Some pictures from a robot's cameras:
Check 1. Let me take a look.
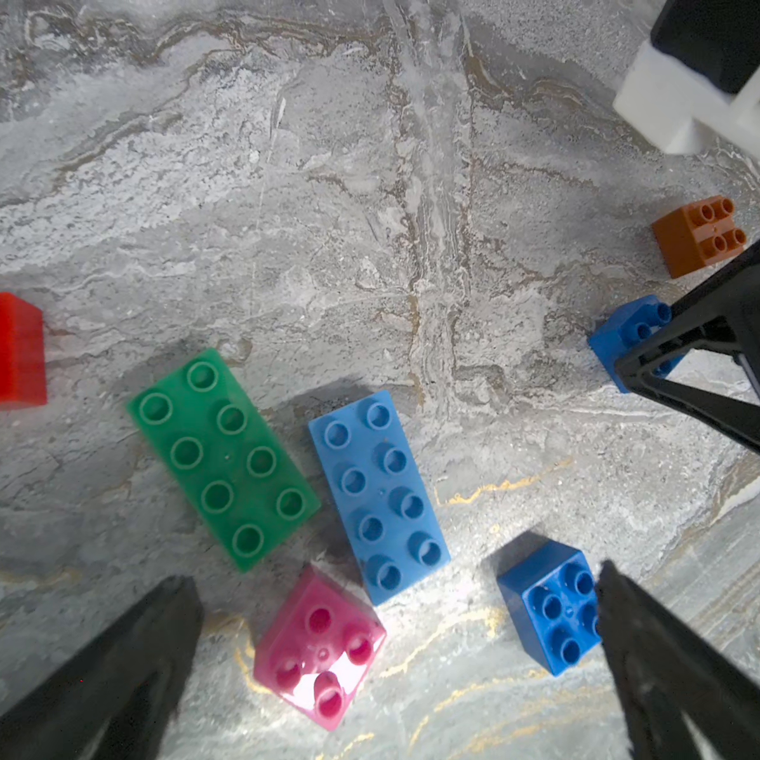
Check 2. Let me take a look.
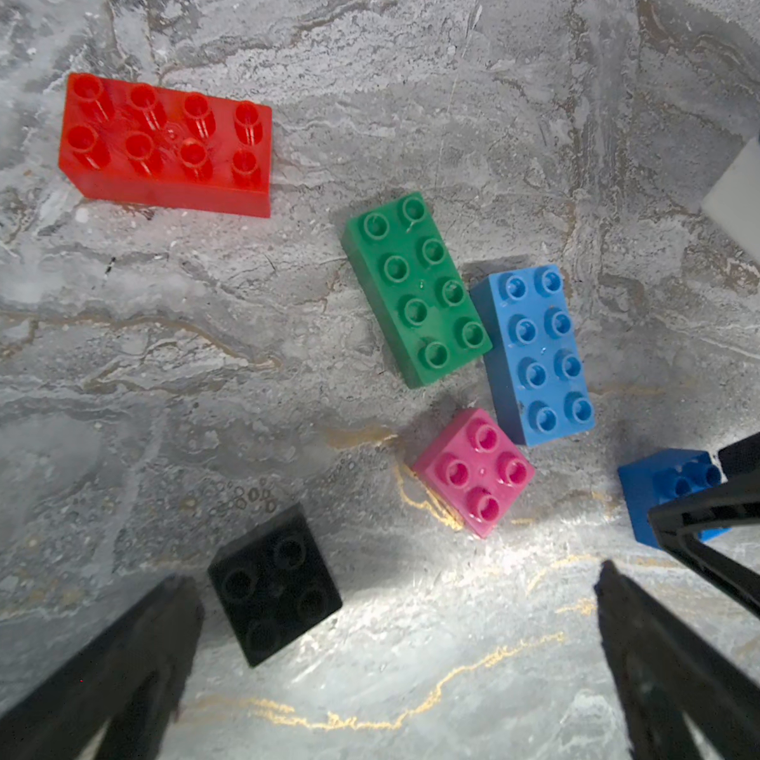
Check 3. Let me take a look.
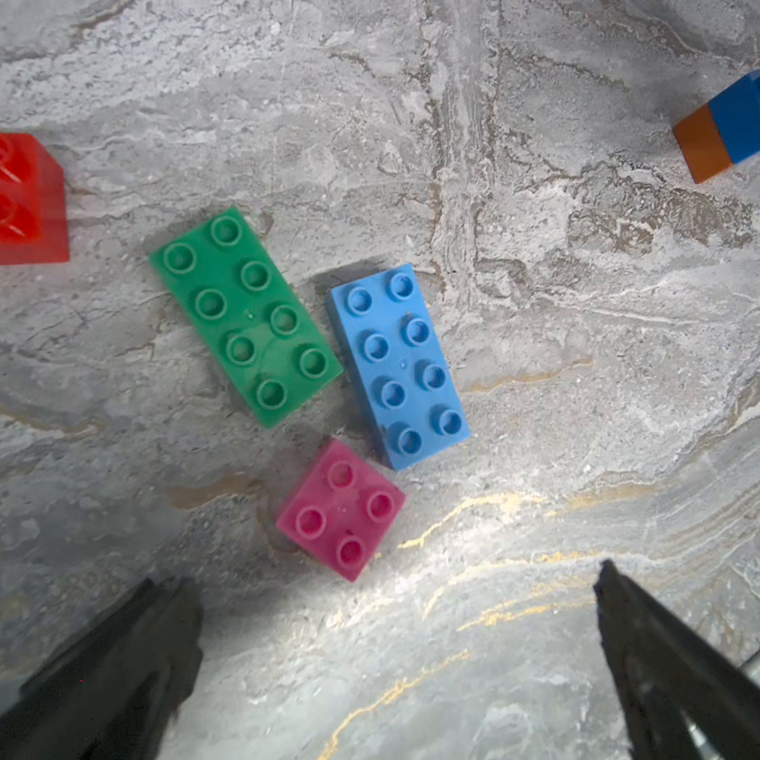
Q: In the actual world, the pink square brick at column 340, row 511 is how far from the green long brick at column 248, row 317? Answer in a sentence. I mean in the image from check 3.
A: That's roughly 0.066 metres.
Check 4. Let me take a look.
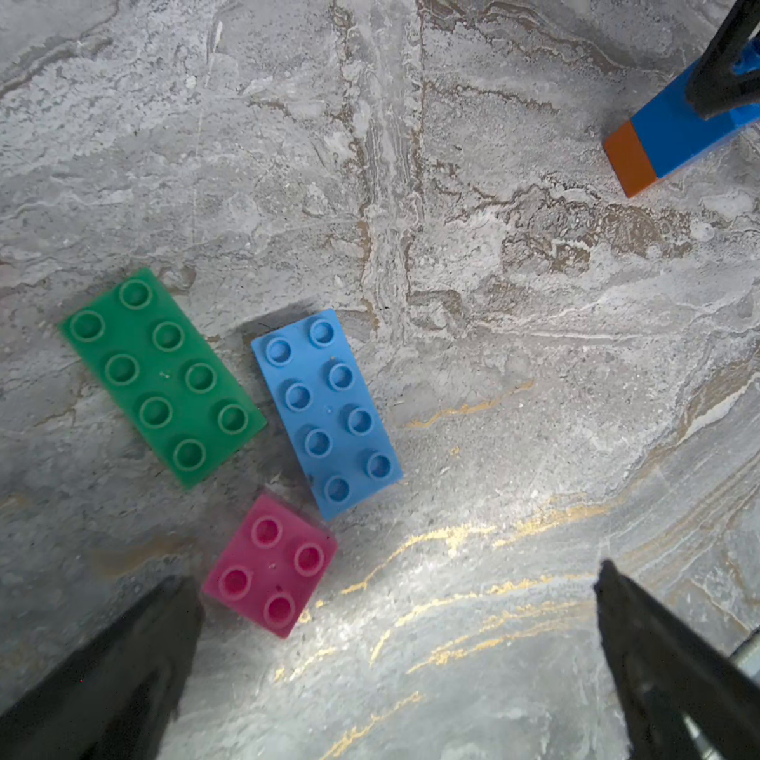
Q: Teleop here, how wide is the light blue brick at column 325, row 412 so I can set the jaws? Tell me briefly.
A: The light blue brick at column 325, row 412: about 0.031 metres.
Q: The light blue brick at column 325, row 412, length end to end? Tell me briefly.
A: About 0.064 metres.
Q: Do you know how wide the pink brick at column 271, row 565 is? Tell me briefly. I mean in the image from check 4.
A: 0.032 metres
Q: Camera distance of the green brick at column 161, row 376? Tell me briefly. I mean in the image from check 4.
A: 0.137 metres, roughly.
